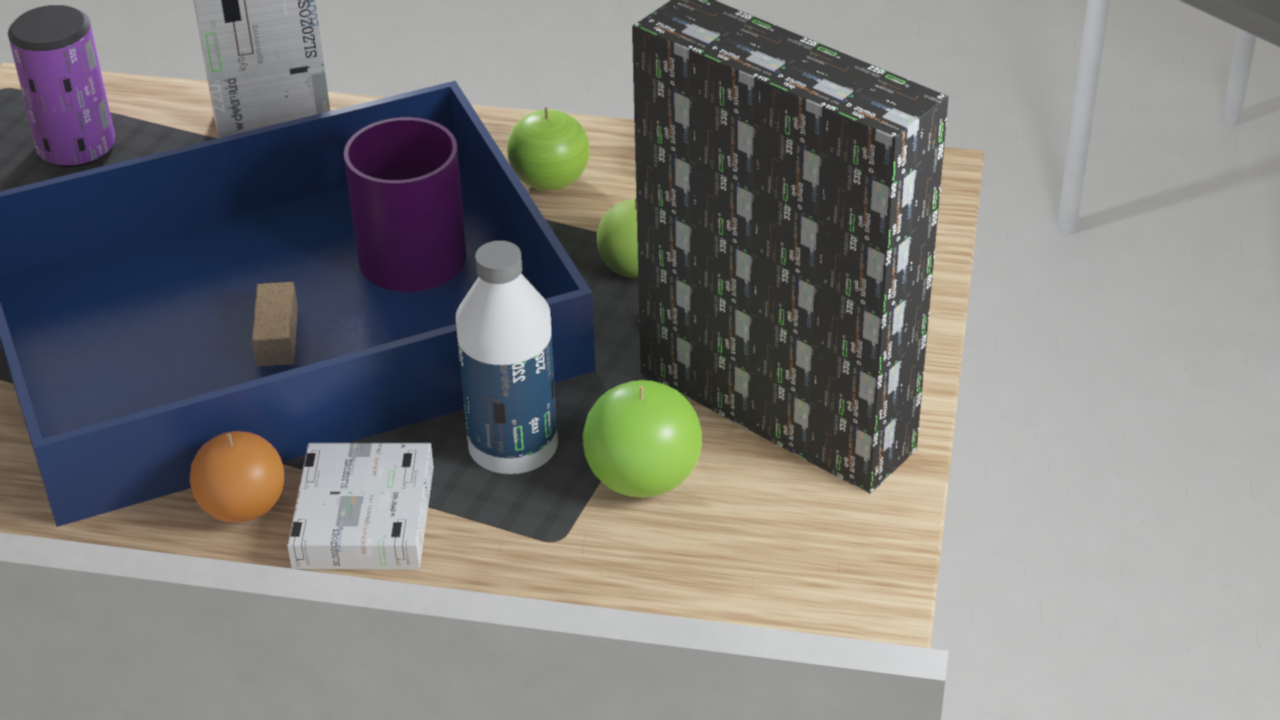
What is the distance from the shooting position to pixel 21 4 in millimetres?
3506

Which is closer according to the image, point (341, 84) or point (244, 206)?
point (244, 206)

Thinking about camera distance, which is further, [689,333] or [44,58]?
[44,58]

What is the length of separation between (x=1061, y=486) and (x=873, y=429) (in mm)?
1227

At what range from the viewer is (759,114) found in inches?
53.34

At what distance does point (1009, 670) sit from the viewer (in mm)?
2395

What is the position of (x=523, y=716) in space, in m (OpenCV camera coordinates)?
(-0.063, 0.192, 1.154)

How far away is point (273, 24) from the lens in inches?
68.65

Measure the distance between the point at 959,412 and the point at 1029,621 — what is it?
1.172 feet

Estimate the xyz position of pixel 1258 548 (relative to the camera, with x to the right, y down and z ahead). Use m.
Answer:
(0.729, 0.222, 2.530)

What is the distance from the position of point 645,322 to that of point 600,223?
13.7 centimetres

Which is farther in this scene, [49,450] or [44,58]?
[44,58]

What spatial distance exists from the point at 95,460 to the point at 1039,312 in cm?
167.9

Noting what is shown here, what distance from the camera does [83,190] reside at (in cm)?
166.7

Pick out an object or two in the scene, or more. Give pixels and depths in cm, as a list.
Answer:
- can (62, 85): 174.1 cm
- bottle (506, 365): 144.2 cm

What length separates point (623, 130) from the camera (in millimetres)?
1823

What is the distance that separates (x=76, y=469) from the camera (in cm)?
145.2

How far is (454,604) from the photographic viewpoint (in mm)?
1119
